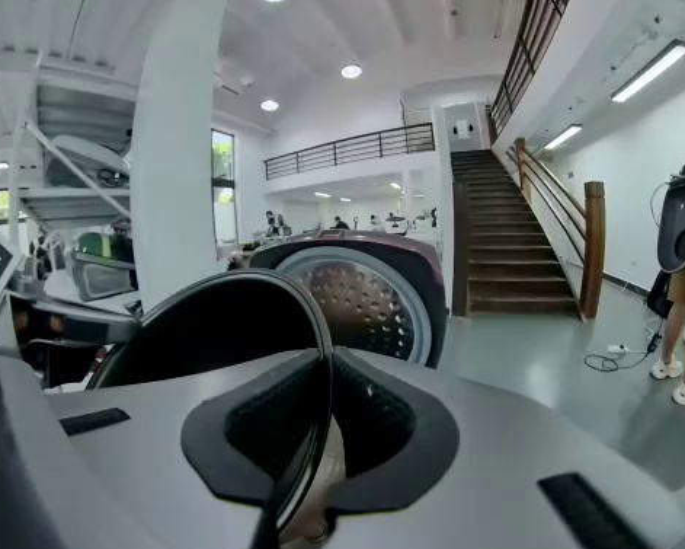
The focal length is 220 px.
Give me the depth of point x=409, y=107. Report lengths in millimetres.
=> 4641 mm
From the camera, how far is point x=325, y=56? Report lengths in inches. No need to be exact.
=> 151 in
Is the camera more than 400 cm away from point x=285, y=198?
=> Yes
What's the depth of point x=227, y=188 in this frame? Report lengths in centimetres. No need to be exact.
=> 584 cm
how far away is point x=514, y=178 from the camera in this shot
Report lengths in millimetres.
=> 3280 mm
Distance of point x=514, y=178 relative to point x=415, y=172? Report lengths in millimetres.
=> 2363 mm
